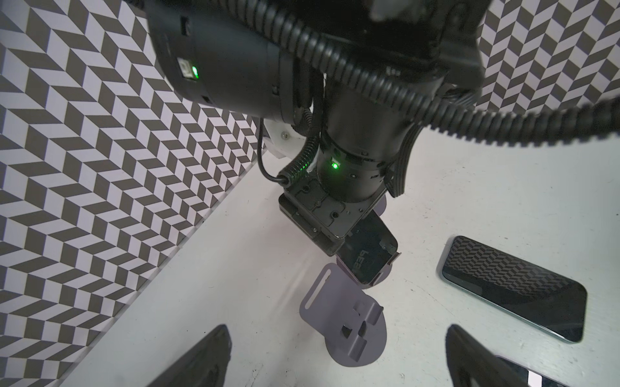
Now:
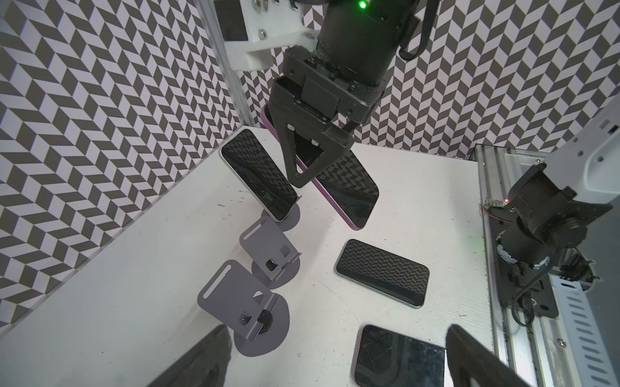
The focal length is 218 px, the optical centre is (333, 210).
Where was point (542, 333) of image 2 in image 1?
out of view
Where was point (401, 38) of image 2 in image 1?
moved
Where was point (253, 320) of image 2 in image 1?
[355, 333]
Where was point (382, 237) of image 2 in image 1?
[501, 234]
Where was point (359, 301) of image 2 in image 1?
[477, 319]
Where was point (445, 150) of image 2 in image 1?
hidden
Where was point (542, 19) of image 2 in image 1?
out of view
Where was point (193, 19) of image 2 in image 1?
out of view
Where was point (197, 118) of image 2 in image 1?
hidden
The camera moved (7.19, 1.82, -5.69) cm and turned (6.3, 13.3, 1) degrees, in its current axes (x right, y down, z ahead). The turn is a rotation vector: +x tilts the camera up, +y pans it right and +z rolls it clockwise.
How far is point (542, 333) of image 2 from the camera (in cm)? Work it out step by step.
In image 1: out of view, so can't triangulate
Estimated depth ≈ 29.5 cm
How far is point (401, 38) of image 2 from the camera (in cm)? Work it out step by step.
In image 1: it moved, so can't triangulate
Estimated depth ≈ 15.1 cm
